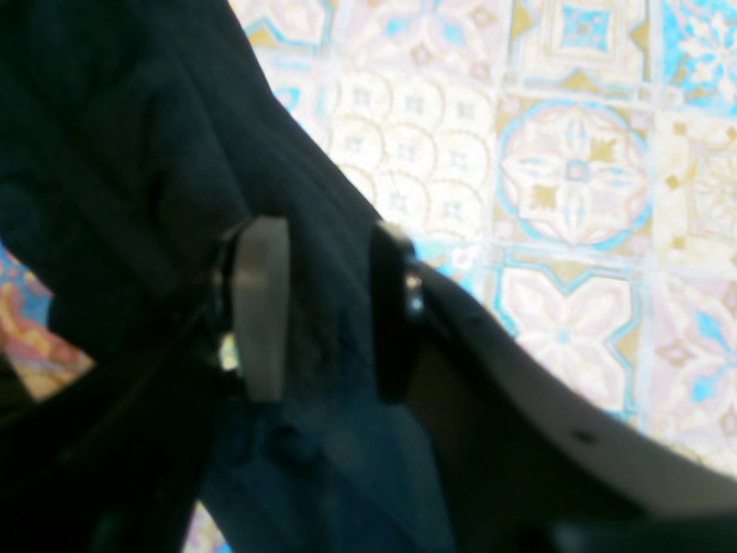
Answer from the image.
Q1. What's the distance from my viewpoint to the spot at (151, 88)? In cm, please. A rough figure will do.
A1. Its depth is about 18 cm.

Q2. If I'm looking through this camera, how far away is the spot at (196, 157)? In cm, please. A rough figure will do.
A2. It's about 18 cm away.

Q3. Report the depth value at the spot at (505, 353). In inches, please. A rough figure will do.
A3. 3 in from the camera.

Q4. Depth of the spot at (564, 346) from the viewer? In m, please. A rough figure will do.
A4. 0.22 m.

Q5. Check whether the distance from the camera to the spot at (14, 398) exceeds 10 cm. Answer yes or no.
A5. yes

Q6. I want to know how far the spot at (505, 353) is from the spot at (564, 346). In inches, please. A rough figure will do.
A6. Approximately 6 in.

